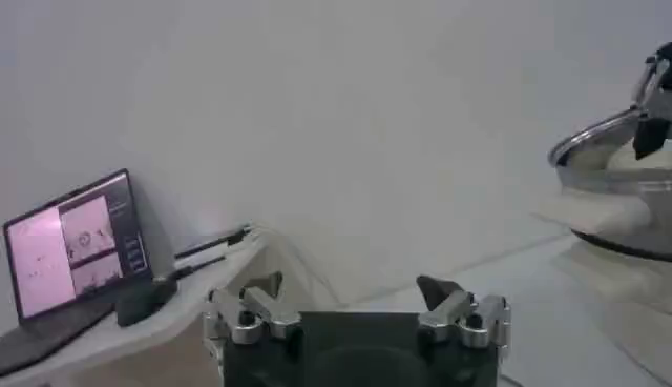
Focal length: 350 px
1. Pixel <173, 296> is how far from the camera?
approximately 21.2 in
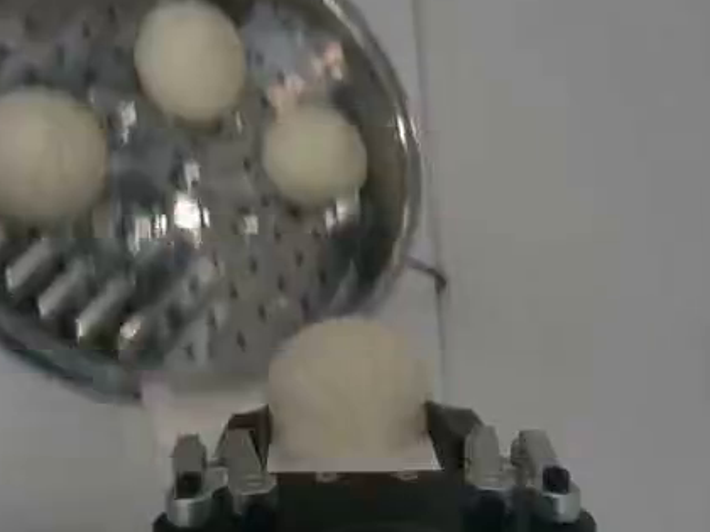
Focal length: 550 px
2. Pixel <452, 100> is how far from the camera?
approximately 26.3 in
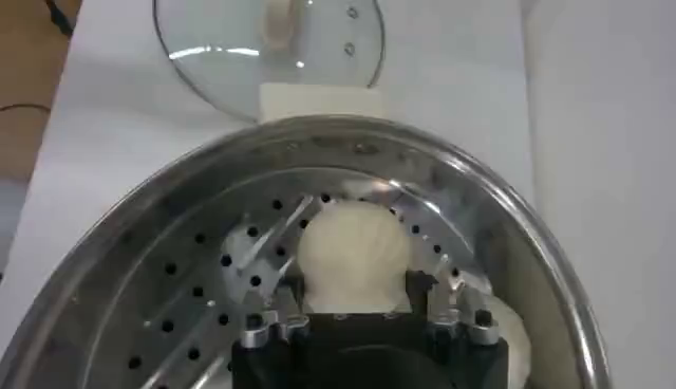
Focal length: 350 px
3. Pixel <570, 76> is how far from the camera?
approximately 18.5 in
